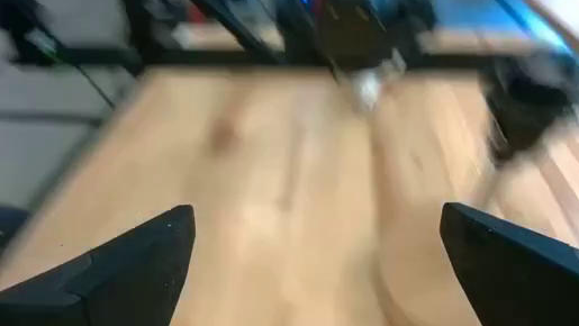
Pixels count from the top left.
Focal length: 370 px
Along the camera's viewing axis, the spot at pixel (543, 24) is 0.85 m out.
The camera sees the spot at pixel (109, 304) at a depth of 0.07 m.
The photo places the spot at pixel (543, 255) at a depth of 0.07 m.
